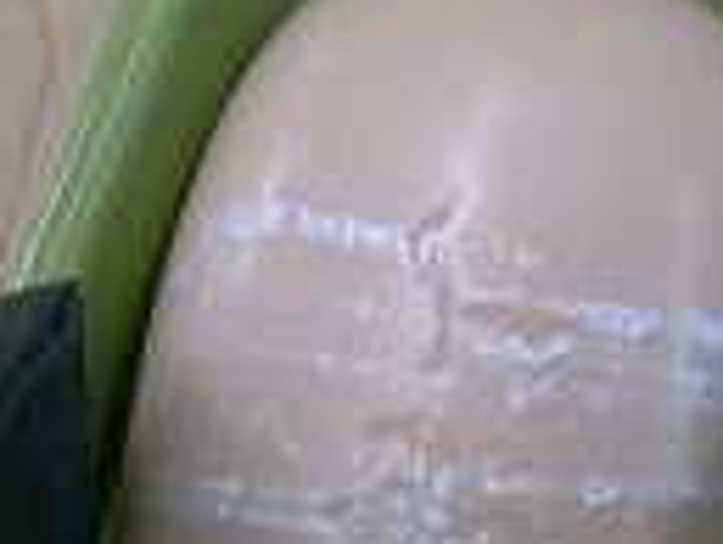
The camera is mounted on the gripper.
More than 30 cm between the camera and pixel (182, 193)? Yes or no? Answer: no
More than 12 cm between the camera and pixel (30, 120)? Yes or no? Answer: yes
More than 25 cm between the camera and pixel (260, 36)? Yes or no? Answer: no
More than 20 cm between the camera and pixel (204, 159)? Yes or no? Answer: no
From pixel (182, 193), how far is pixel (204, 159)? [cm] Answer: Going straight from pixel (182, 193) to pixel (204, 159) covers 0.5 cm.
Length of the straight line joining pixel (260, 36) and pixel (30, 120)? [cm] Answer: From pixel (260, 36) to pixel (30, 120) it is 4.0 cm.
